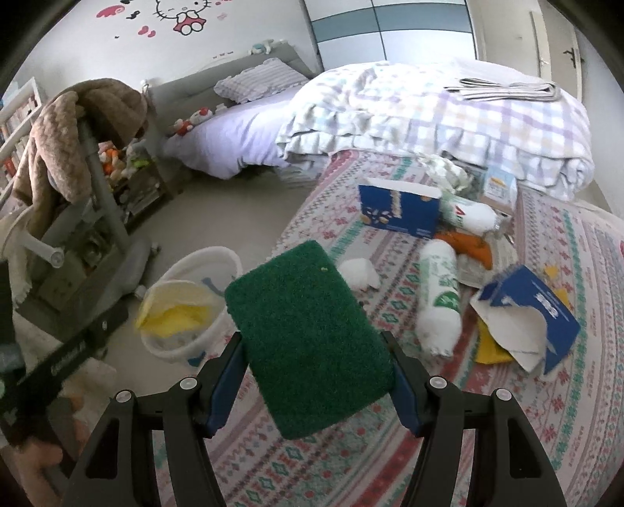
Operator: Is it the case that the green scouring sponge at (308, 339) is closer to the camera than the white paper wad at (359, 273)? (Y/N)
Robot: Y
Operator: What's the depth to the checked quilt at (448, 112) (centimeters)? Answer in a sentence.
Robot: Looking through the camera, the checked quilt at (448, 112) is about 27.3 cm away.
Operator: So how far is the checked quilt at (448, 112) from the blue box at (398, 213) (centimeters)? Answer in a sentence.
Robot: A string stretched from the checked quilt at (448, 112) to the blue box at (398, 213) would measure 22.4 cm.
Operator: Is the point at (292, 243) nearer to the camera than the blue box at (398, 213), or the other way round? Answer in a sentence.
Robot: Of the blue box at (398, 213) and the point at (292, 243), the lower depth value goes to the blue box at (398, 213).
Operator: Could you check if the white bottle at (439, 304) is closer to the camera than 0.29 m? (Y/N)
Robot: Y
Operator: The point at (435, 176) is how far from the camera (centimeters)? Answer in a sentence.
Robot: The point at (435, 176) lies at roughly 25.2 cm from the camera.
